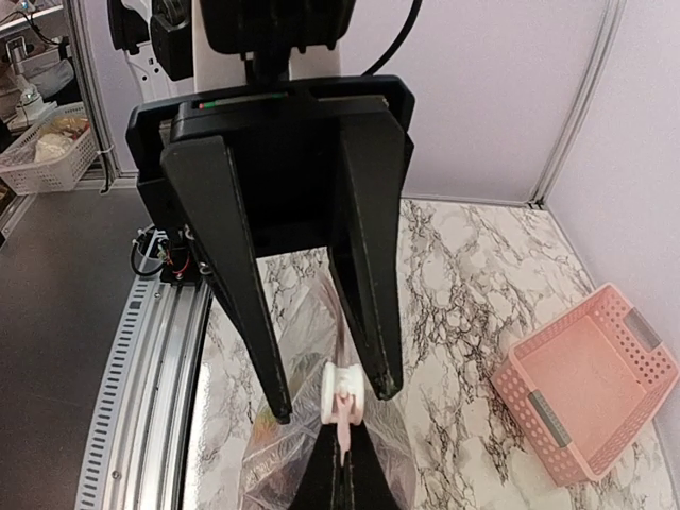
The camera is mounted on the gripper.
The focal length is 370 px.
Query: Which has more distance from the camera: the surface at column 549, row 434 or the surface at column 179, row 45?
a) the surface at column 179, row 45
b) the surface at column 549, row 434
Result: b) the surface at column 549, row 434
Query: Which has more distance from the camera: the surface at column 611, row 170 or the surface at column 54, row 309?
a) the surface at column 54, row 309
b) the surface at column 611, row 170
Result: b) the surface at column 611, row 170
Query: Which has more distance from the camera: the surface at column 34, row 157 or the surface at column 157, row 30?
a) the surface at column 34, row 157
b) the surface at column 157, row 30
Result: a) the surface at column 34, row 157
